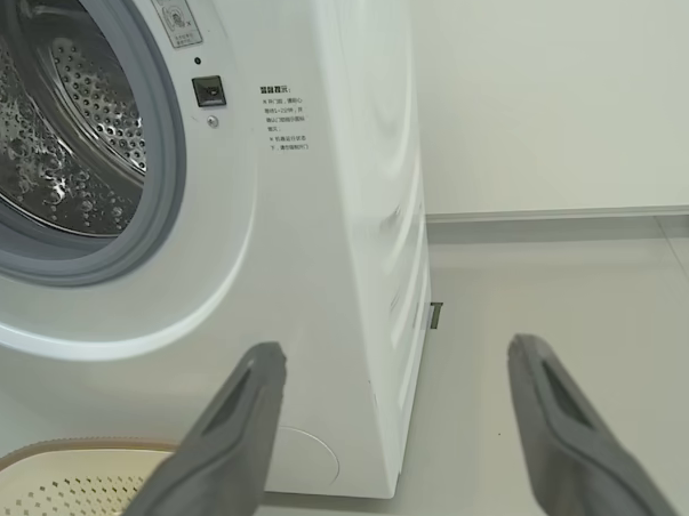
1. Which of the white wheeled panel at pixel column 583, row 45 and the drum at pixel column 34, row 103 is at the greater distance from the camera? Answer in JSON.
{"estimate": "white wheeled panel"}
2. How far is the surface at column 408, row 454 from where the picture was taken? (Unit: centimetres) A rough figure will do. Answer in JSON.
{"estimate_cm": 70}
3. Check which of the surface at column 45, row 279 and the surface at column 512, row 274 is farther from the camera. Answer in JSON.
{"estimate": "surface at column 512, row 274"}
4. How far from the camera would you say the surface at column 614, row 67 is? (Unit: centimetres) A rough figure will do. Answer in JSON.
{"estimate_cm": 94}
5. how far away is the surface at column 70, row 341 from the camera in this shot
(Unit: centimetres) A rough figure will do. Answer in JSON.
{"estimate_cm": 61}
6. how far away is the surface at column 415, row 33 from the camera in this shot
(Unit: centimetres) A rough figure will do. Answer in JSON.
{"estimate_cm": 97}
